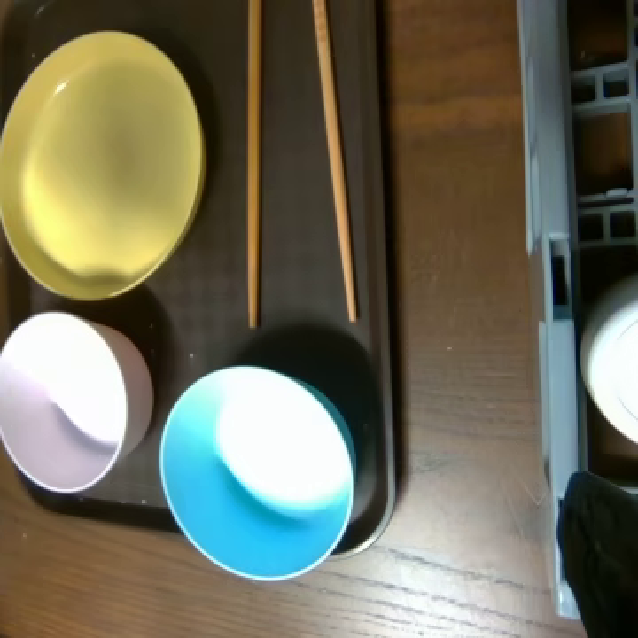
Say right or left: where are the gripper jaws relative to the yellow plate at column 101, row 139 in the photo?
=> right
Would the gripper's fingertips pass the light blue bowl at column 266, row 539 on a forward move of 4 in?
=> No.
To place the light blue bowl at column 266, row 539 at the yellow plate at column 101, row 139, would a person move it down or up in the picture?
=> up
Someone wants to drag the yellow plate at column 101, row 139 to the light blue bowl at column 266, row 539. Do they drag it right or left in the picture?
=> right
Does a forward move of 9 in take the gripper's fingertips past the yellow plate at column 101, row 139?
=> No.
